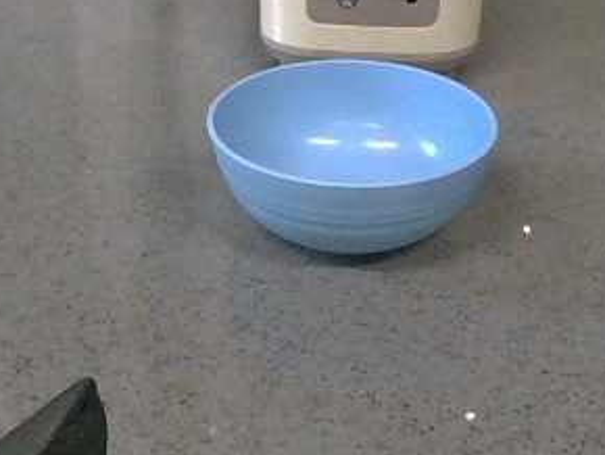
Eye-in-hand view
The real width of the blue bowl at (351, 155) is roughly 11.9 cm.
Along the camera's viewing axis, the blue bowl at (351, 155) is 45.6 cm out.
